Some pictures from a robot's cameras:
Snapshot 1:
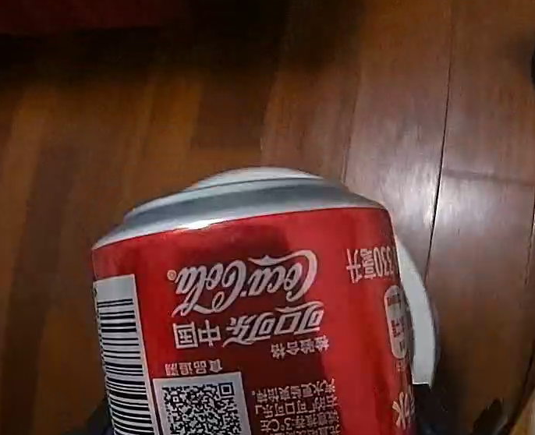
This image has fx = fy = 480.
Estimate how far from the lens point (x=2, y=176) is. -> approx. 890 mm
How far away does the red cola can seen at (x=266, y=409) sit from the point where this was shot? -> approx. 72 mm
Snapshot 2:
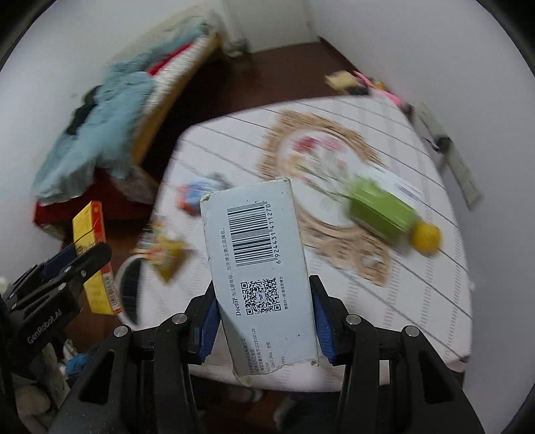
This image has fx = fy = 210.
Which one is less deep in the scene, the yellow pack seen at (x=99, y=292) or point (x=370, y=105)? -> the yellow pack seen at (x=99, y=292)
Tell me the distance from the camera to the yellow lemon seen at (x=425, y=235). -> approx. 210 mm
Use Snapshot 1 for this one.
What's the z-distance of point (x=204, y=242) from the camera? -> approx. 75 mm
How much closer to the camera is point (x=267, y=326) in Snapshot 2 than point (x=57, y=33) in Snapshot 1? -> 813 mm
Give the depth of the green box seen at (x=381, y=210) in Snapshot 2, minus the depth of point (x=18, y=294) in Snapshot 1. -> -594 mm
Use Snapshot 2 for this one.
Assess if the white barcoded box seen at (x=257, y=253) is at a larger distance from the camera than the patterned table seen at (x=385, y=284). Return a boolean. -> false
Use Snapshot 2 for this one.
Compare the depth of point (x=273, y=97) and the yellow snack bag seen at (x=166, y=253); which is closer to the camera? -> the yellow snack bag seen at (x=166, y=253)
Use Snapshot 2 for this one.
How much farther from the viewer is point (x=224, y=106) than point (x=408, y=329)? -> approx. 1224 mm
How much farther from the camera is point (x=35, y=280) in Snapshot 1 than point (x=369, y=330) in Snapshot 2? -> 726 mm
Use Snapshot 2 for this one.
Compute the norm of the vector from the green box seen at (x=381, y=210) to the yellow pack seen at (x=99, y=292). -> approx. 319 mm
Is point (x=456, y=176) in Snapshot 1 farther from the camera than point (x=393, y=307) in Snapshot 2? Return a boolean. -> true
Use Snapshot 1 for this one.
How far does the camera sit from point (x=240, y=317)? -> approx. 74 mm
